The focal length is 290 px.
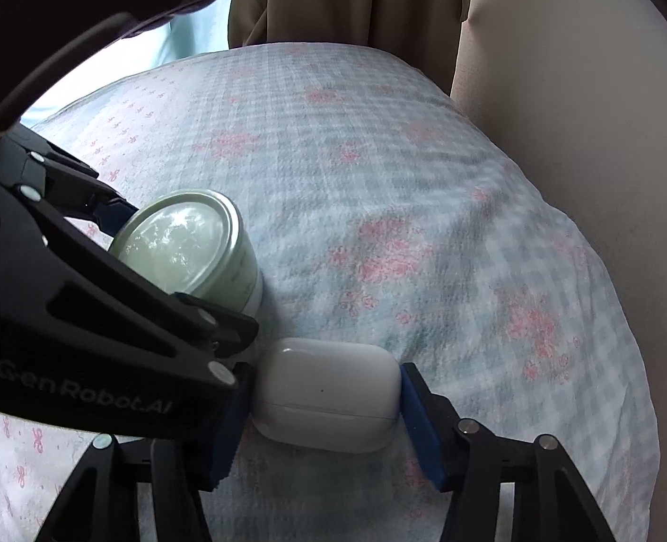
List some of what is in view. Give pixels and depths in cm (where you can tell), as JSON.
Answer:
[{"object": "pale wall", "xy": [582, 138]}, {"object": "jar", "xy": [190, 247], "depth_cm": 10.3}, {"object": "white earbud case", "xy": [327, 394], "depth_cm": 9.8}]

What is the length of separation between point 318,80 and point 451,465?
1.201 feet

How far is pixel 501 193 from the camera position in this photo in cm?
19.5

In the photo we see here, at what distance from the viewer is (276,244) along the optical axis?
149 millimetres

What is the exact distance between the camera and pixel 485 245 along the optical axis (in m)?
0.16

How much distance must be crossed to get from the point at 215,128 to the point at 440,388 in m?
0.26

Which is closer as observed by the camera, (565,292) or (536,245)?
(565,292)

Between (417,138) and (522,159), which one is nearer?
(417,138)

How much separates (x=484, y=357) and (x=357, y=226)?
9.4 centimetres

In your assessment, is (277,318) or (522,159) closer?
(277,318)

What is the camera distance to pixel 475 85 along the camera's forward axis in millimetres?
457

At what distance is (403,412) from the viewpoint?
0.10 m

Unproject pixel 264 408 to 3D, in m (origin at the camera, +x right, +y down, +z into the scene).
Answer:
(-0.026, 0.051, 0.097)

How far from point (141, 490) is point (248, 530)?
0.05 meters

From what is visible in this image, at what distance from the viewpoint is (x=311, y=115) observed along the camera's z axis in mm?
235

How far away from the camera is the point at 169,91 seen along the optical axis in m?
0.29

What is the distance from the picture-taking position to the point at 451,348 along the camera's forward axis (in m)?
0.12

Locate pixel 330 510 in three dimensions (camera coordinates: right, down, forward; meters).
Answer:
(0.000, 0.093, 0.085)
